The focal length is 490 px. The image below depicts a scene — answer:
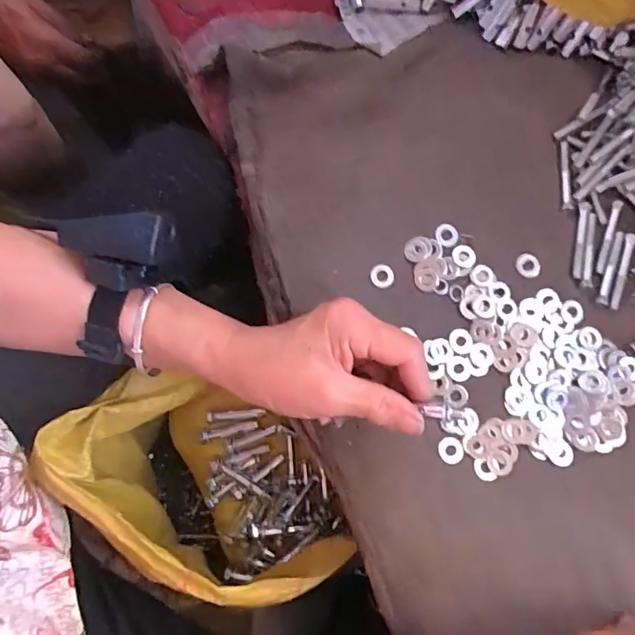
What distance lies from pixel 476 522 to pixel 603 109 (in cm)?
32.3

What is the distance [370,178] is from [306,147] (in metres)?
0.053

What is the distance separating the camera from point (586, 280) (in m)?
0.353

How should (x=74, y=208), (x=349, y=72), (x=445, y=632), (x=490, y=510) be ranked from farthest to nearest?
(x=74, y=208)
(x=349, y=72)
(x=490, y=510)
(x=445, y=632)

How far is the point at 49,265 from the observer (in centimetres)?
31.2

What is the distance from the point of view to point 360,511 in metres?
0.340

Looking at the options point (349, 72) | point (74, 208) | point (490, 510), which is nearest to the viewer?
point (490, 510)

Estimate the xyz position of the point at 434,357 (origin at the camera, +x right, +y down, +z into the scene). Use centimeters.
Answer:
(8.3, 2.8, 34.7)

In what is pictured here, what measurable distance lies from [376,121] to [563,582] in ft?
1.113

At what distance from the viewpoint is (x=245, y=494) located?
45.7 centimetres

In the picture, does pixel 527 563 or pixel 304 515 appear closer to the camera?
pixel 527 563

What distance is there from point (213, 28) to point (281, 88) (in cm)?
8.4

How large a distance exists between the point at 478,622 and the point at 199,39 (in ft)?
1.497

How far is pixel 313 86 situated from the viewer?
366 mm

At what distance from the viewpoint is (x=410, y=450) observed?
343 millimetres

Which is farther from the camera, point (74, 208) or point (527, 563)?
point (74, 208)

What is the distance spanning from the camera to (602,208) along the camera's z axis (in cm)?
36.9

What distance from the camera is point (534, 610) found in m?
0.303

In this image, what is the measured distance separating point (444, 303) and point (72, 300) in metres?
0.251

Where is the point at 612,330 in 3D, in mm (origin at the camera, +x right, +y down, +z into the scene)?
(212, 10, 350)

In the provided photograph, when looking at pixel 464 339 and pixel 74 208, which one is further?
pixel 74 208

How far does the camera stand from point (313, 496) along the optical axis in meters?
0.456

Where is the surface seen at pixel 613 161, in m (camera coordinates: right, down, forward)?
(0.221, -0.116, 0.365)
